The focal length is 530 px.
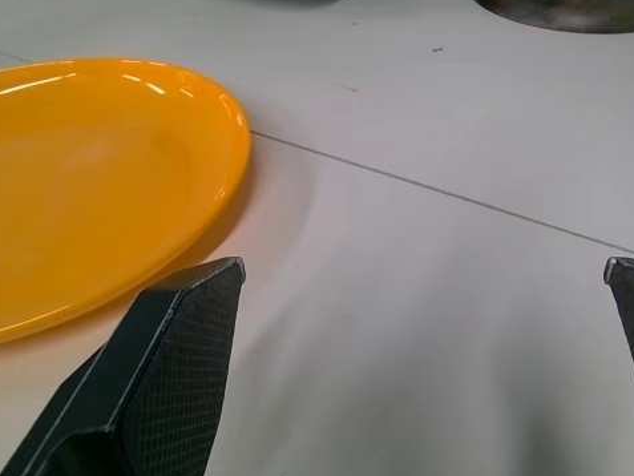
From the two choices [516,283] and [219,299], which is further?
[516,283]

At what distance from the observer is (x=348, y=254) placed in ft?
0.69

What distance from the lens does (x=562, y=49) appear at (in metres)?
0.35

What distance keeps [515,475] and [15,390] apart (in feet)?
0.51

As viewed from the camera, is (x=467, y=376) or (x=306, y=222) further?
(x=306, y=222)

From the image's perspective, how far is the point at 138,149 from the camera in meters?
0.26

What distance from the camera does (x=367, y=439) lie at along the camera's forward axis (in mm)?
152

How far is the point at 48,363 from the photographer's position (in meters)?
0.18

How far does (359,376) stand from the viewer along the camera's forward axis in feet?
0.55

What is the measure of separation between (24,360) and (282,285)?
90 millimetres

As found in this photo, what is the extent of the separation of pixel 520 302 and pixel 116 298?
14.7 cm

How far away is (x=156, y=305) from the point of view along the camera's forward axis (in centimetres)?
7.7

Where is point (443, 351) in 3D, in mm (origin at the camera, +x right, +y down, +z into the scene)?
(42, 38, 174)

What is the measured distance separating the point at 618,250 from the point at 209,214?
16.5cm

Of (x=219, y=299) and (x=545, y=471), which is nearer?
(x=219, y=299)

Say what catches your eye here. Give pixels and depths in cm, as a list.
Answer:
- plate (61, 181): 24.7 cm

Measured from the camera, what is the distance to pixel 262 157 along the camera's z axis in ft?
0.86

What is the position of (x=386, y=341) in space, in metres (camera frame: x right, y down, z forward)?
(0.024, 0.035, 0.179)
